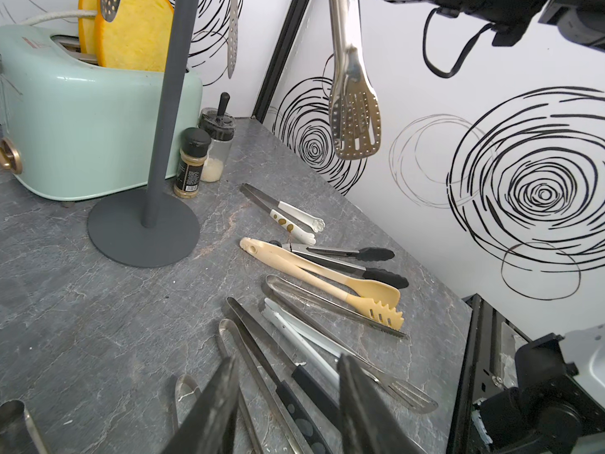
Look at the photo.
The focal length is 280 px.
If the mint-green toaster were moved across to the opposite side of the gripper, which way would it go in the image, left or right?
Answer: right
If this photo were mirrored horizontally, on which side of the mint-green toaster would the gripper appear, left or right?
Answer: left
